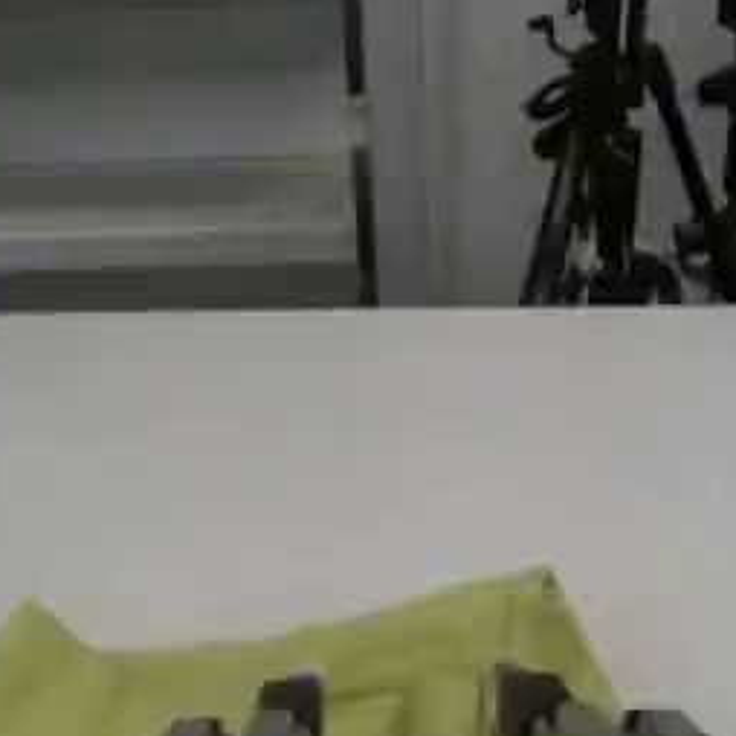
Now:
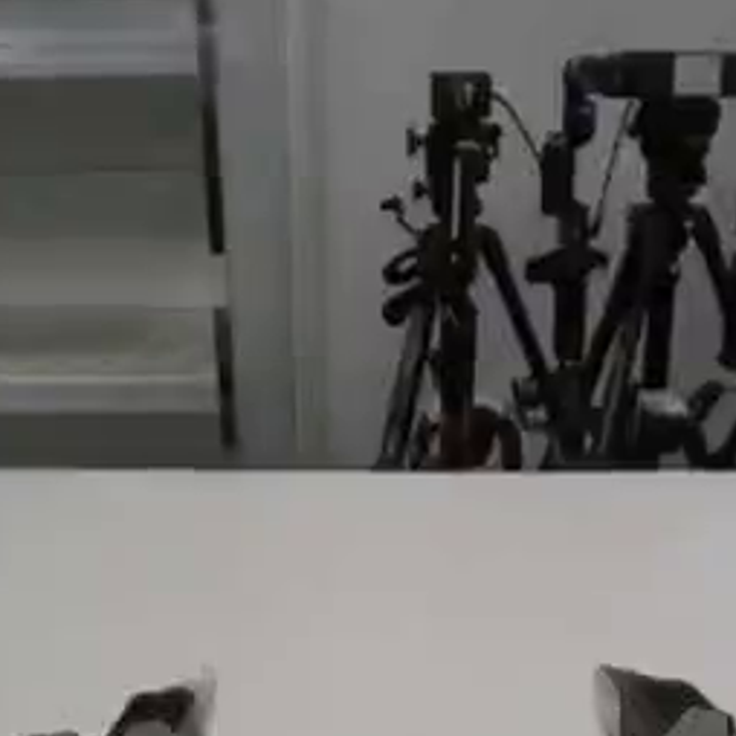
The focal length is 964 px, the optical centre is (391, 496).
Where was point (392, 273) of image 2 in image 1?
[537, 108]
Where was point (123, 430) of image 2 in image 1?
[250, 289]
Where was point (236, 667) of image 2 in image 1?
[419, 523]
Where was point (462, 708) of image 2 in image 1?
[699, 574]
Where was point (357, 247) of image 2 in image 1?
[496, 83]
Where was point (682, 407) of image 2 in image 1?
out of view
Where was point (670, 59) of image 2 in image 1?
out of view
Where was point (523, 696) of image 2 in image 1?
out of view
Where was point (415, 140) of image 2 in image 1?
out of view
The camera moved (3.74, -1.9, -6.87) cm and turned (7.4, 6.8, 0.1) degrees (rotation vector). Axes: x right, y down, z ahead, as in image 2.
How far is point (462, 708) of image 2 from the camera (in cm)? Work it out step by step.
Same point in image 1: (699, 574)
Lens distortion: small
With the camera's turn undone = (699, 574) rotated by (-7.4, -6.8, -0.1) degrees = (582, 697)
Disparity in x = 582 - 462 = 120 px
Pixels from centre = 582 - 391 = 191 px
Depth = (focal length · move right - pixels from centre · move ahead) / disparity = (964 · 3.74 - 191 · (-6.87)) / 120 = (3605.36 - (-1312.17)) / 120 = 4917.53 / 120 = 41.0 cm
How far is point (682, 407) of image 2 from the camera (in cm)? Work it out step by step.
Same point in image 1: out of view, so can't triangulate
Estimated depth ≈ 129.7 cm
